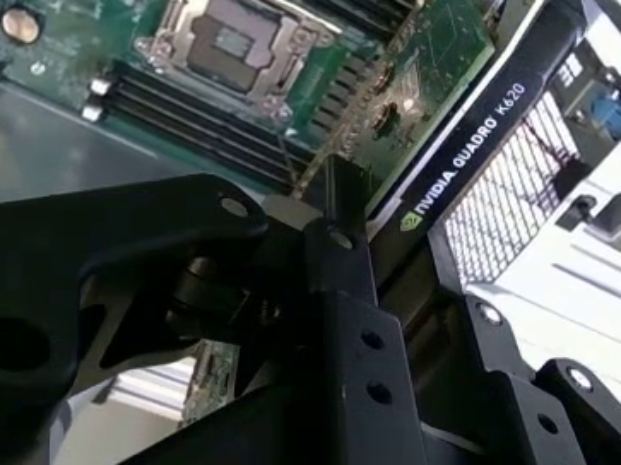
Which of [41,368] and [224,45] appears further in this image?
[224,45]

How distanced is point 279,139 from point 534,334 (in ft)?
0.928

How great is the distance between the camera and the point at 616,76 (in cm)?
28.1

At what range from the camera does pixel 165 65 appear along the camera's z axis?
411 mm

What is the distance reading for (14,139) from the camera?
39.4 cm

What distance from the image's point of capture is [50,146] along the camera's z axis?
404 mm

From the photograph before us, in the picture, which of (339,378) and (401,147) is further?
(401,147)

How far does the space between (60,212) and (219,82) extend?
338mm

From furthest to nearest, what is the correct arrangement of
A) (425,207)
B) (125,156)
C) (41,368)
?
(125,156) > (425,207) > (41,368)

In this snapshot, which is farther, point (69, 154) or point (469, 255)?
point (69, 154)

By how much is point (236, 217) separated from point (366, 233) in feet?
0.112

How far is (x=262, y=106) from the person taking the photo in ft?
1.387

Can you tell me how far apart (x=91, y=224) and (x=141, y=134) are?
365mm

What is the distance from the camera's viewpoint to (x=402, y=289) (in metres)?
0.136

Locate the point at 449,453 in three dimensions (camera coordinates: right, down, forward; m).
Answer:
(0.018, 0.028, 0.085)

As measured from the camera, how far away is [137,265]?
9.3cm

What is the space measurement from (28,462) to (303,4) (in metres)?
0.349

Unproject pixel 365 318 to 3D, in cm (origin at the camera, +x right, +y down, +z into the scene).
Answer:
(0.8, 1.2, 9.4)

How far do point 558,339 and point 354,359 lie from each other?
52.7 centimetres

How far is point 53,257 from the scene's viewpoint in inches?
3.24

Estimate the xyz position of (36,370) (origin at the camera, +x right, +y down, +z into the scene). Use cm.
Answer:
(-2.7, 1.4, 6.9)

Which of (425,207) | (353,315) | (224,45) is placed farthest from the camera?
(224,45)

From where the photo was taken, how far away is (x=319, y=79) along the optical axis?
410 millimetres
